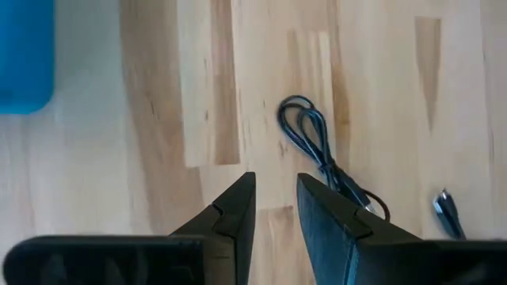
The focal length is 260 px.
To line the gripper up with the blue plastic bin at [27, 15], it should move 15.3 centimetres to the left and 7.7 centimetres up.
Along where the gripper points, the separation between its tips and the blue plastic bin at [27, 15] is 8.0 centimetres.
